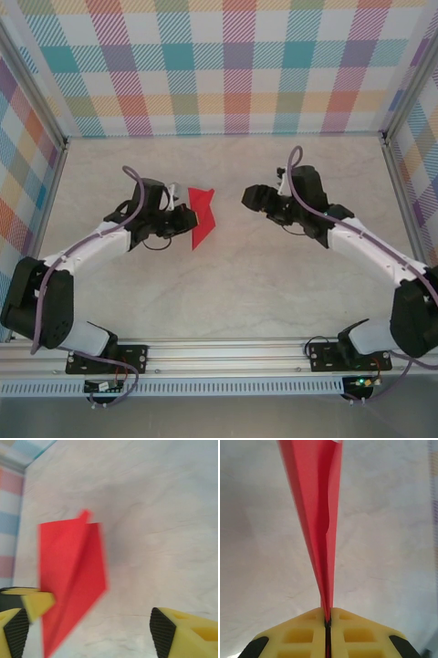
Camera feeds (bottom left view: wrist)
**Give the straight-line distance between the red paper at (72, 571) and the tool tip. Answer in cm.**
14.1 cm.

